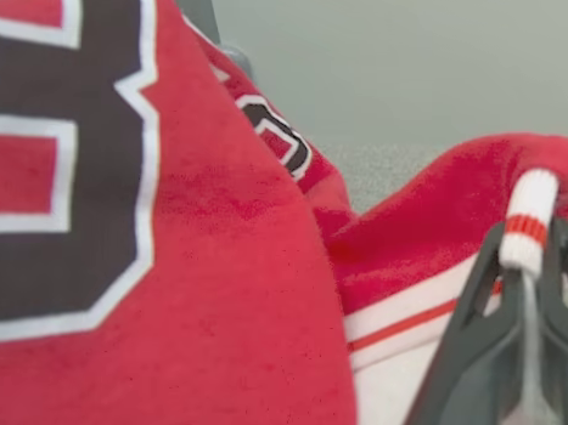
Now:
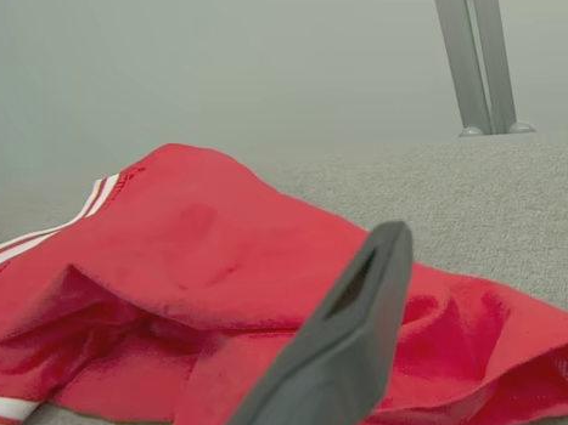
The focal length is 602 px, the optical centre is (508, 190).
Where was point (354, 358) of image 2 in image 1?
on the gripper
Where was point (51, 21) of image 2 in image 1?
out of view
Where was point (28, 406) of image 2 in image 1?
out of view
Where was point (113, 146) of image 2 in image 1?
out of view
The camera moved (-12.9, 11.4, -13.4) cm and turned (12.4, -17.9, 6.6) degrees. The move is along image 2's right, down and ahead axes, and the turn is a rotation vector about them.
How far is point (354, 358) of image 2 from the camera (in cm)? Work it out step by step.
In image 1: it moves with the camera, so can't triangulate
Depth ~ 8.2 cm
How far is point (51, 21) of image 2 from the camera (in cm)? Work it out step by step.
In image 1: out of view, so can't triangulate
Depth ~ 83.2 cm
